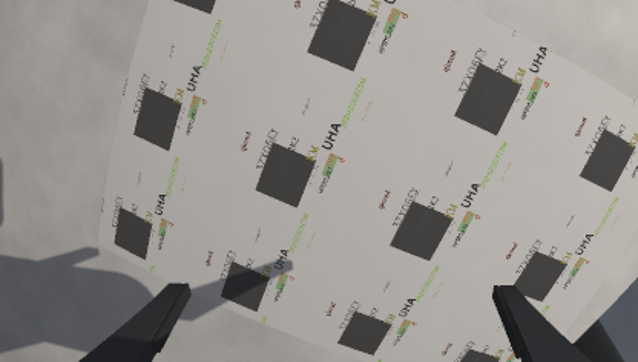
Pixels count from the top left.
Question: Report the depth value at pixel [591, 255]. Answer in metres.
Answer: The camera is 0.214 m from pixel [591, 255].

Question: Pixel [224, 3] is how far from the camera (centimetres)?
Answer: 19.9 cm, roughly.

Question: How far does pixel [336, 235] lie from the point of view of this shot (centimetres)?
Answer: Pixel [336, 235] sits about 23.2 cm away.

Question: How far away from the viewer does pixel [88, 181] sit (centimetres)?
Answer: The camera is 24.7 cm from pixel [88, 181].

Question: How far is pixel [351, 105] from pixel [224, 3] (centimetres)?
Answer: That's roughly 8.0 cm.

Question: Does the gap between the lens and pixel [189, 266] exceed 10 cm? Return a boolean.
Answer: True

